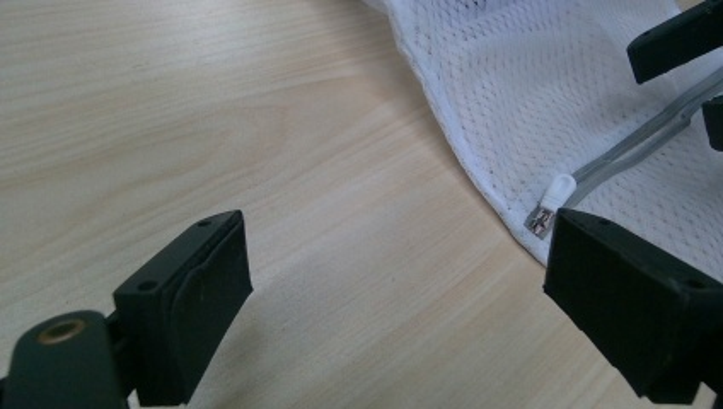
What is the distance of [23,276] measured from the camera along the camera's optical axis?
0.392 ft

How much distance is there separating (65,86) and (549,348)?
22.6 cm

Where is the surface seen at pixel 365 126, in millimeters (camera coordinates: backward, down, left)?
(-179, -38, -2)

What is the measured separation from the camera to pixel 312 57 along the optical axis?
0.628ft

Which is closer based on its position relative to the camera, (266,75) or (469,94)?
(266,75)

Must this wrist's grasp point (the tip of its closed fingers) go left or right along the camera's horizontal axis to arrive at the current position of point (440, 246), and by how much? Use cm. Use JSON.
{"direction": "right", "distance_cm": 2.4}

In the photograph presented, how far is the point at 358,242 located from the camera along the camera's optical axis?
15.1cm

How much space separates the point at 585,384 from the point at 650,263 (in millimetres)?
106

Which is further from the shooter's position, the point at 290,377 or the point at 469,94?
the point at 469,94

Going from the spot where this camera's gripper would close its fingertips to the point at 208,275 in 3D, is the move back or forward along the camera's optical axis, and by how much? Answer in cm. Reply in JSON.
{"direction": "back", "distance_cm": 3.7}

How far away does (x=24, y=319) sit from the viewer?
11.5 centimetres

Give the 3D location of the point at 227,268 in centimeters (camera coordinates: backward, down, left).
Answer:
(-8.6, 1.5, 3.1)

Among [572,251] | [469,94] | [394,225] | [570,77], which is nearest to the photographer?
[572,251]

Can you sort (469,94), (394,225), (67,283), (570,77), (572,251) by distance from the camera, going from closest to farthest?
(572,251) < (67,283) < (394,225) < (469,94) < (570,77)

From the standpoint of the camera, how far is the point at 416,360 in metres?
0.135

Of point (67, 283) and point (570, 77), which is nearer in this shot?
point (67, 283)

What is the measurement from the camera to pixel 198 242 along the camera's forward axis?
7.8cm

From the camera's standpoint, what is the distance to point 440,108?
7.36 inches

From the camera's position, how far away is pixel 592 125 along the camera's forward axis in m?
0.217

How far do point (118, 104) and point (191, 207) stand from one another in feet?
0.186

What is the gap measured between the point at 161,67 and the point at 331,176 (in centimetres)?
9.2

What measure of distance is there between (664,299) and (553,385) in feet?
0.329

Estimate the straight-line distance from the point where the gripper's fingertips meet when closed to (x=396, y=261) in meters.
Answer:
0.041

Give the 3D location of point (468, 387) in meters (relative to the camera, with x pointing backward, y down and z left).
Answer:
(-0.135, 0.067, -0.039)

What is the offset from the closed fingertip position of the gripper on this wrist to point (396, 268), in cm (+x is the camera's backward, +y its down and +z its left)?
(-3.7, 1.8, -0.4)

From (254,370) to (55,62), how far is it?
0.152 meters

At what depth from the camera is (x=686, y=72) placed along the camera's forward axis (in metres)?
0.261
